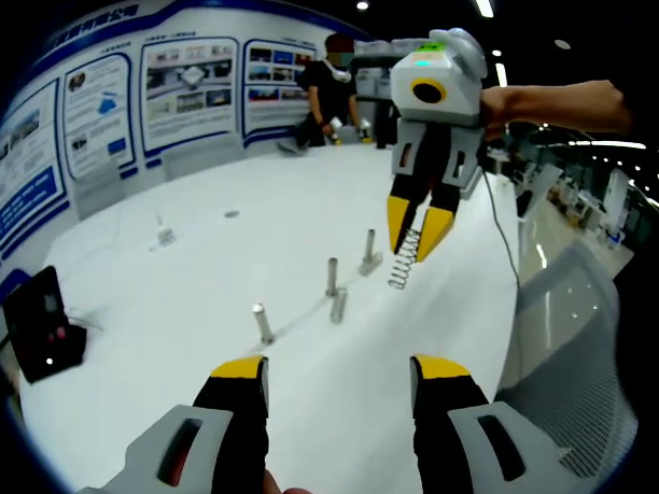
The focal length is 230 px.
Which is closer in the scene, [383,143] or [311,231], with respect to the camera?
[311,231]

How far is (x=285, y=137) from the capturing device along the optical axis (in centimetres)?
242.4

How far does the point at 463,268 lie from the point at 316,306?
0.275 meters

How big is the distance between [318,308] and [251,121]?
233.5 cm

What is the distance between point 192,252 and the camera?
37.6 cm

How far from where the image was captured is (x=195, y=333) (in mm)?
237

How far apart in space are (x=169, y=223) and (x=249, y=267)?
313 mm

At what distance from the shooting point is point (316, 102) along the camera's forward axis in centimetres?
129.2

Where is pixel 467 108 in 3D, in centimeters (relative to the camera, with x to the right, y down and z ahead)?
(10.5, -10.8, 12.8)

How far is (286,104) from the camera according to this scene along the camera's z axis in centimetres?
219.8

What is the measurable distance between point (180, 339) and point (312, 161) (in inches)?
36.16

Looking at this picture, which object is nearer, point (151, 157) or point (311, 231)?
point (311, 231)

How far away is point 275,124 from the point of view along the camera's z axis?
2.228 metres

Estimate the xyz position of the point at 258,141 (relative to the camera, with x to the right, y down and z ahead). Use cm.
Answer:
(-76.1, -113.4, 219.2)

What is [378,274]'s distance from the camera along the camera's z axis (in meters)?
0.349

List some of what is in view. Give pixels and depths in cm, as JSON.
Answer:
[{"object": "pins", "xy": [334, 276], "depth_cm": 28.8}]

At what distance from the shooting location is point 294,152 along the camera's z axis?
1.041 m

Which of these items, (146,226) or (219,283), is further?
(146,226)
